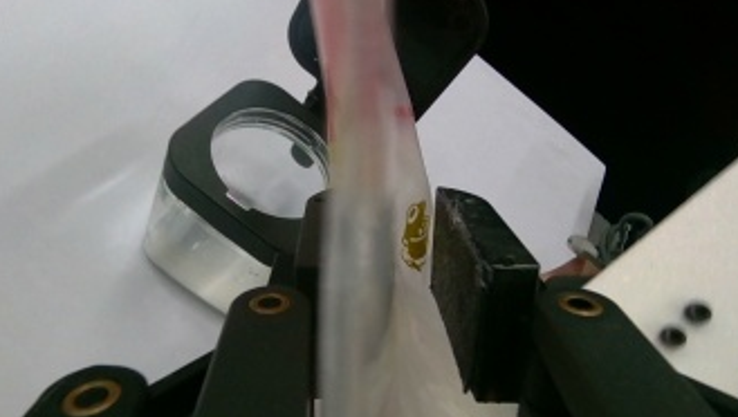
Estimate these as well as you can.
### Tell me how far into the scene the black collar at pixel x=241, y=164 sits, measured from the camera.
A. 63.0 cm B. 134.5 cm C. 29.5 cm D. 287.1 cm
C

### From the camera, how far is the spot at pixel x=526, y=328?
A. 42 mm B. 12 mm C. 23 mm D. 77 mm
D

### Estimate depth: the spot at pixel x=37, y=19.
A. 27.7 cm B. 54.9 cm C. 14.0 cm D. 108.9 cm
A

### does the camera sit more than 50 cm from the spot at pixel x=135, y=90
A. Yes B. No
B

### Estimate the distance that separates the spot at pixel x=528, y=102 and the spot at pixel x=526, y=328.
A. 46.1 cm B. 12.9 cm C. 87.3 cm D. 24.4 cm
A

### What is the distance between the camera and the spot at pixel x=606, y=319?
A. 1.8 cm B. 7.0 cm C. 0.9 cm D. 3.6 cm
B

